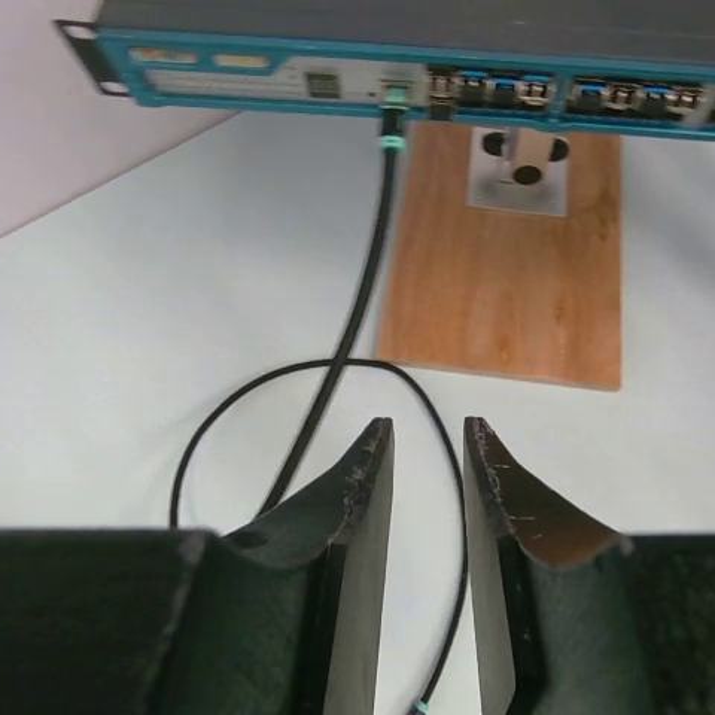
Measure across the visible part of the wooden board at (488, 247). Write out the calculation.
Real size ≈ 21.7 cm
Opposite edges: (398, 236), (620, 264)
Size in the image = √((620 - 398)² + (264 - 236)²) = 224 px
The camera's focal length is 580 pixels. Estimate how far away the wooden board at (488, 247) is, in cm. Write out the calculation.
Distance from the camera = focal length × real size / size in the image = 580 × 21.7 / 224 = 56.2 cm
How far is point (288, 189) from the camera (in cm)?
58.2
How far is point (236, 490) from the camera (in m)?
0.480
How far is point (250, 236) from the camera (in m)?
0.562
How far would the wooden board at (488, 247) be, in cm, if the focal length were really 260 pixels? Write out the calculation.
Distance from the camera = focal length × real size / size in the image = 260 × 21.7 / 224 = 25.2 cm
